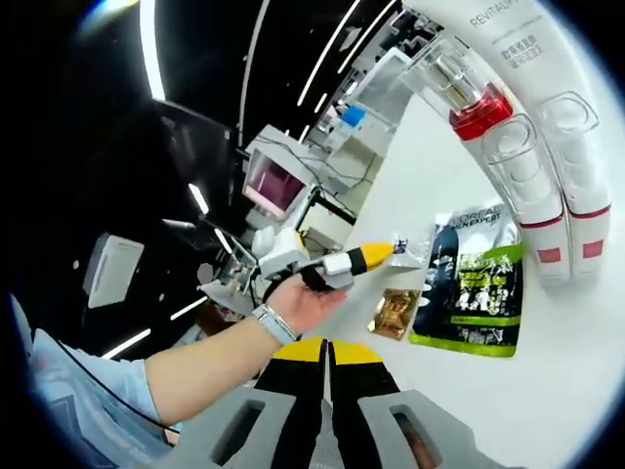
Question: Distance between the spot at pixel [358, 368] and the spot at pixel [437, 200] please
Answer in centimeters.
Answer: Around 27 cm

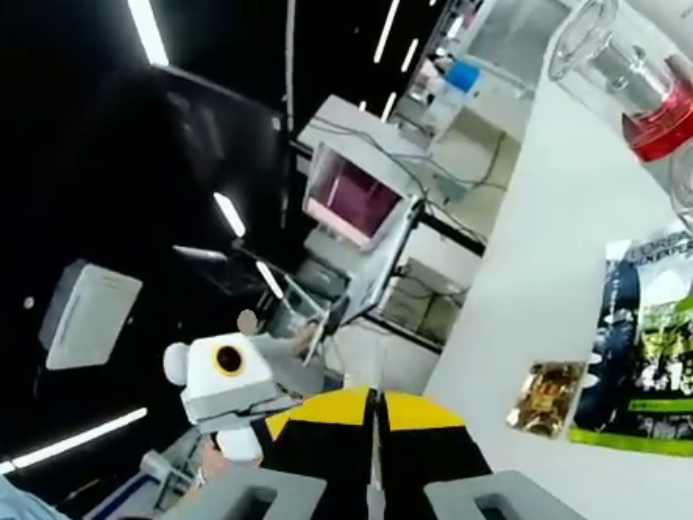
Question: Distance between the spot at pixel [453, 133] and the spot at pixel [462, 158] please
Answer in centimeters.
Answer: Around 27 cm

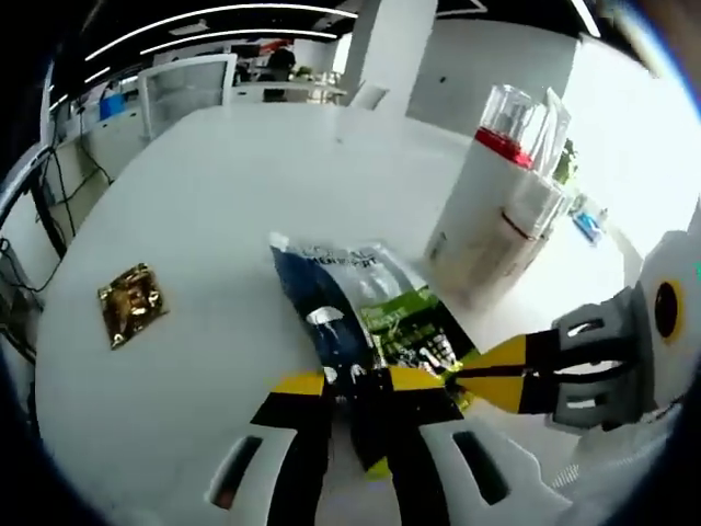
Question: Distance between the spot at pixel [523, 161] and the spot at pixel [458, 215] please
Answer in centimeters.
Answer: Around 6 cm

